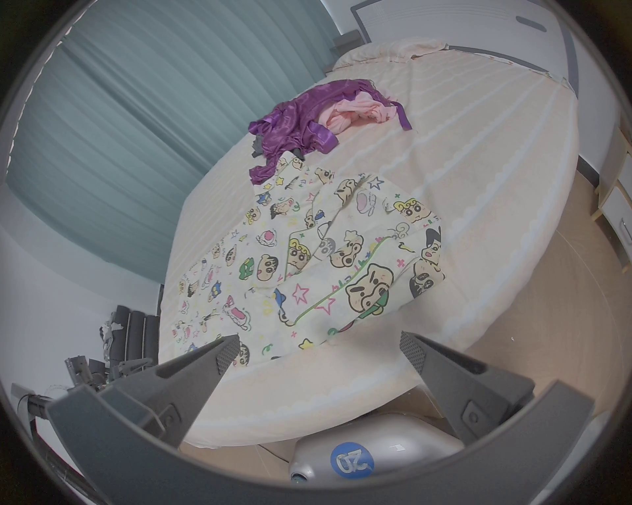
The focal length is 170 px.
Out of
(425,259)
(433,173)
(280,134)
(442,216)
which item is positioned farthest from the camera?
(280,134)

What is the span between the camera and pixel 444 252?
6.52 inches

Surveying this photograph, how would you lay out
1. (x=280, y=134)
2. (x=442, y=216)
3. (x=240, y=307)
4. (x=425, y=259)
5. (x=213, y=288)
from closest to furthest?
(x=425, y=259) < (x=442, y=216) < (x=240, y=307) < (x=213, y=288) < (x=280, y=134)

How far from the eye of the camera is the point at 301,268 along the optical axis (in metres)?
0.247

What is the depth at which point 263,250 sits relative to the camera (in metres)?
0.314

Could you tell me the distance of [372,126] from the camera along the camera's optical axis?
1.093ft

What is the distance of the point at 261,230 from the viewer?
0.345 metres

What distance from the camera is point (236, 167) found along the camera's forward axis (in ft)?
2.257

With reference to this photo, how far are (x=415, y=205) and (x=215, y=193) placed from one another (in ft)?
2.586

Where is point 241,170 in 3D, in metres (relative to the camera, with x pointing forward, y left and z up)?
(0.626, 0.307, 0.338)

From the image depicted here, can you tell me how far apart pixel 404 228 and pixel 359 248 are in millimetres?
63

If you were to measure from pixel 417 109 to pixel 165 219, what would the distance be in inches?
80.51

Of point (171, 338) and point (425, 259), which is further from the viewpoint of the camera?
point (171, 338)

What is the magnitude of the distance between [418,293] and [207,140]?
66.22 inches

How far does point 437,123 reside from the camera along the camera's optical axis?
0.798 feet

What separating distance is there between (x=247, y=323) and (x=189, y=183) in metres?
1.624

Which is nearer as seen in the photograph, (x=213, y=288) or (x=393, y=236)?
(x=393, y=236)

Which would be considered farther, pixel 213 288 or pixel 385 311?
pixel 213 288

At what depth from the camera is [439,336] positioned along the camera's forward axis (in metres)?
0.139

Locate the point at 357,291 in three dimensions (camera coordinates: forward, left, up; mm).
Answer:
(178, -45, -41)

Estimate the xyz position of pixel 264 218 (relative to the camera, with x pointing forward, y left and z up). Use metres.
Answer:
(0.356, 0.111, 0.075)

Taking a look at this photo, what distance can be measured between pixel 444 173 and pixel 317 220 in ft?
0.703

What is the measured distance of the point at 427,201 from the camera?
20.0 cm
